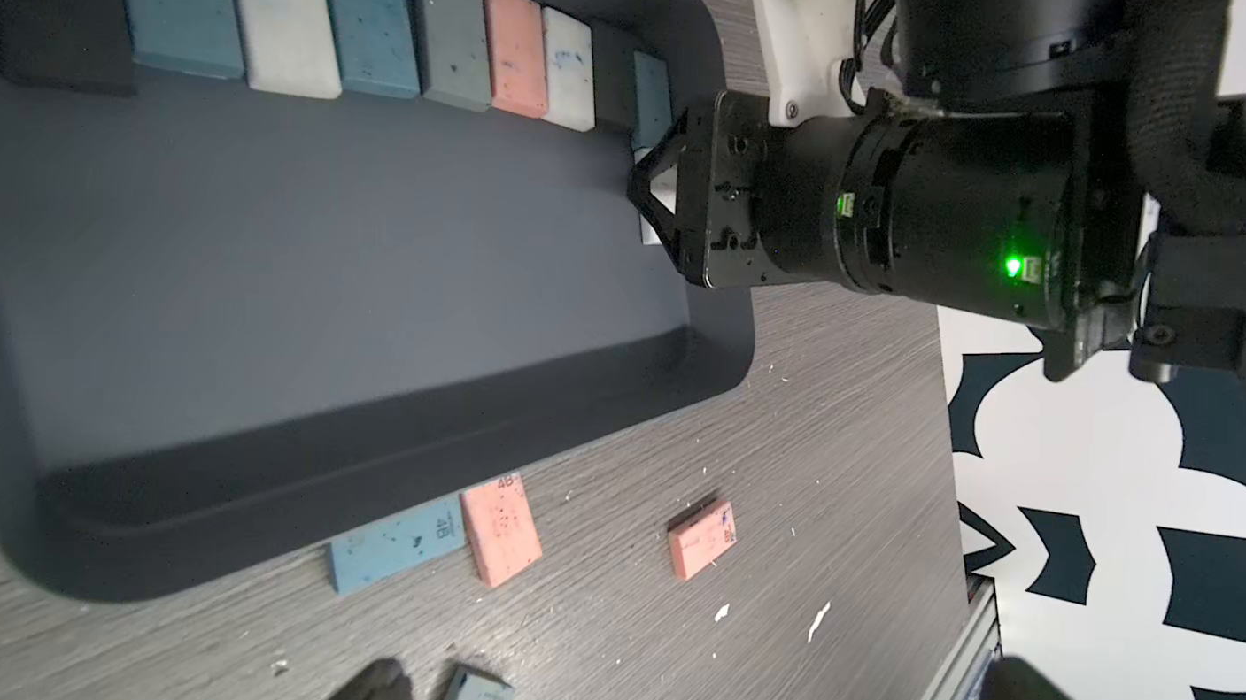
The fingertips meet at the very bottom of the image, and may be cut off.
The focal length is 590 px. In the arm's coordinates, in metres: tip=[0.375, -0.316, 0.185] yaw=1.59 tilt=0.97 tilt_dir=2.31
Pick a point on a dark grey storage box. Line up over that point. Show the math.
Dark grey storage box: pixel (281, 512)
Where the gripper would land: (347, 557)
Offset right in the image ~ -0.022 m
Offset up in the image ~ 0.016 m
Image right, in the arm's axes = (cos(yaw), sin(yaw)) = (cos(1.59), sin(1.59)) = (-0.019, 1.000)
Image up, in the arm's axes = (-sin(yaw), cos(yaw)) = (-1.000, -0.019)
Move = offset right * image right + offset up * image up = -0.022 * (-0.019, 1.000) + 0.016 * (-1.000, -0.019) = (-0.016, -0.022) m
New position = tip + move = (0.375, -0.316) + (-0.016, -0.022) = (0.359, -0.338) m
Distance to move = sqrt((-0.016)**2 + (-0.022)**2) = 0.027 m
Lined up before the move (within 0.02 m)? 0.027 >= 0.02, so no
